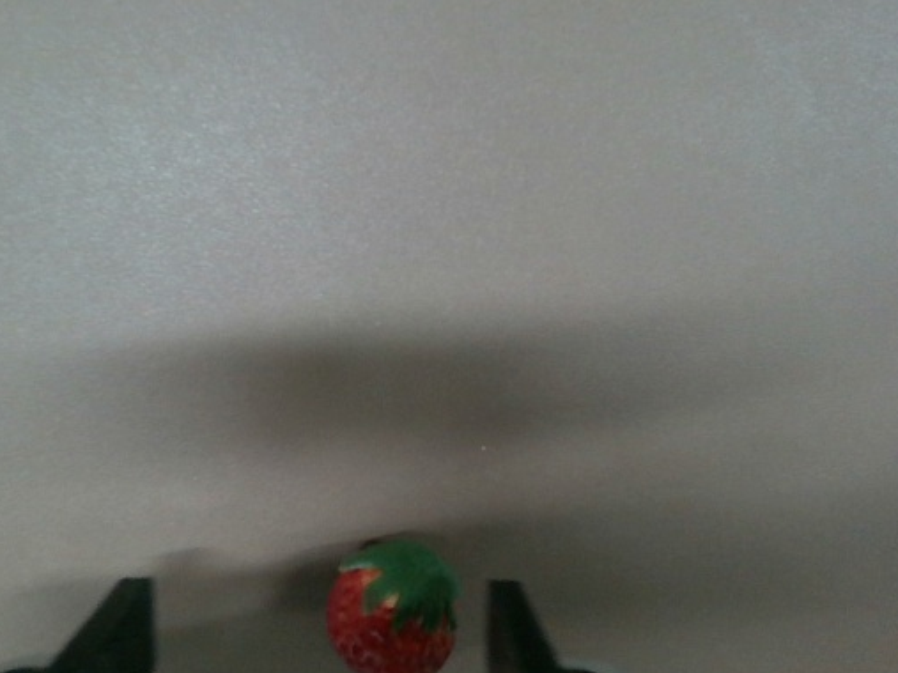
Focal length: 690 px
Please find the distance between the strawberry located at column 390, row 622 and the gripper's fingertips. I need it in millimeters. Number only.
23

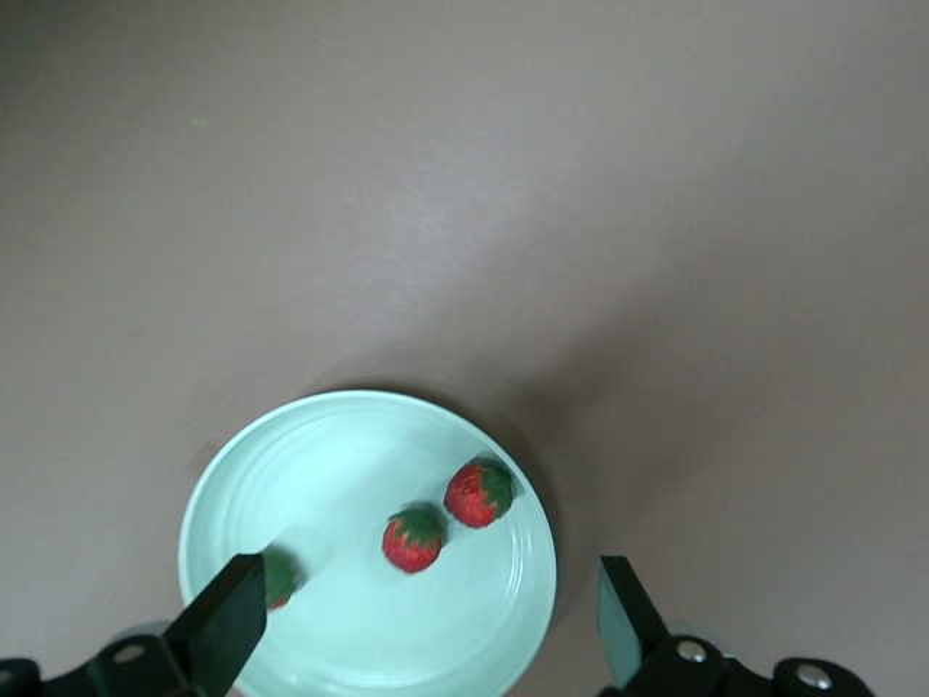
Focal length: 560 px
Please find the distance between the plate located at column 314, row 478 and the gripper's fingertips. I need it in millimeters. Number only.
157

